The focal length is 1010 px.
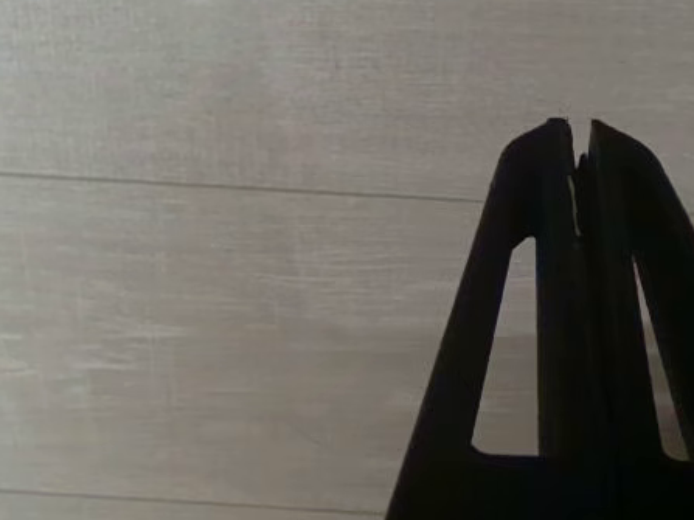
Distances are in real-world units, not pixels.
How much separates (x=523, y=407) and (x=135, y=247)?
21.7 cm

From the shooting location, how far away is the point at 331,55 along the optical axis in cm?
46.9

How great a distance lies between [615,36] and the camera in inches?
17.49

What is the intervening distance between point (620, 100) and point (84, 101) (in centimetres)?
25.4

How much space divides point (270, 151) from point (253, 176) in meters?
0.016

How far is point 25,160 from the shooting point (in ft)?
1.697

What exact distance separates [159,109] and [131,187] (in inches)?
1.75

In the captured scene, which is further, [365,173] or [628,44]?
[365,173]

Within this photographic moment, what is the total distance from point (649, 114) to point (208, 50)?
0.208 metres

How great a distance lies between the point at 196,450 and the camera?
58.3 centimetres

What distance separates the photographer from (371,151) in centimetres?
48.7

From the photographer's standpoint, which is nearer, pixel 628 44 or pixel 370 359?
pixel 628 44

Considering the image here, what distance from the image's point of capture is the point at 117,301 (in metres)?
0.546

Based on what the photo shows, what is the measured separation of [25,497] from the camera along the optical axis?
2.015 ft

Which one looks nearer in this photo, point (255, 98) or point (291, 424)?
point (255, 98)

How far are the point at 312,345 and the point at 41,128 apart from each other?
6.76 inches

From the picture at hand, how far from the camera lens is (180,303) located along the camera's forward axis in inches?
21.27

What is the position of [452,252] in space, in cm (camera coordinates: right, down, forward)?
(5.5, -0.5, 50.4)

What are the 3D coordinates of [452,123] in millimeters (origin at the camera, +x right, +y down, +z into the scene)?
(52, -65, 474)

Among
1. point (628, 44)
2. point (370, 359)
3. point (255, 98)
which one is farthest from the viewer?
point (370, 359)

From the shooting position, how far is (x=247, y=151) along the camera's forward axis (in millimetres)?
497

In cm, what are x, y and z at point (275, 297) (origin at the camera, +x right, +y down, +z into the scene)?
(-3.4, 1.8, 53.1)

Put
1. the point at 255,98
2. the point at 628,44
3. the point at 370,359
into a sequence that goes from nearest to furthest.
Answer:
the point at 628,44
the point at 255,98
the point at 370,359
